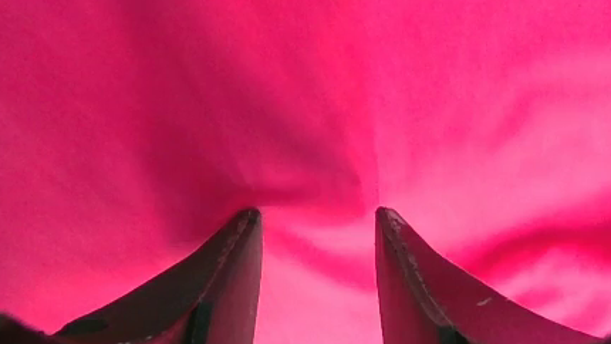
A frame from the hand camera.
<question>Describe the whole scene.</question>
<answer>A bright pinkish-red cloth fills the view, with soft folds and shadows across it. Two dark gripper fingers reach in from the bottom edge, with a gap between their tips. No other objects are plainly visible.</answer>
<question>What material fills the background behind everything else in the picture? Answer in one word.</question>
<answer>Fabric</answer>
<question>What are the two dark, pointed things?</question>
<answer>The gripper's fingers</answer>
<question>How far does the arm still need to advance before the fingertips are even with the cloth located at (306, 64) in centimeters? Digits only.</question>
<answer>1.2</answer>
